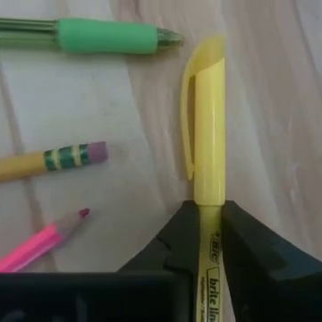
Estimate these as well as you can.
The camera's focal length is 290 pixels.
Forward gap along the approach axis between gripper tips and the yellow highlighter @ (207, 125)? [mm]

Estimated 5 millimeters.

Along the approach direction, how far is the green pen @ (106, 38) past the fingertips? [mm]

Approx. 14 millimeters.

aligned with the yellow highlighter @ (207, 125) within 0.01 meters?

No.

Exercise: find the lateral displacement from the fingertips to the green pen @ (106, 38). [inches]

1.4 inches to the left, approximately.

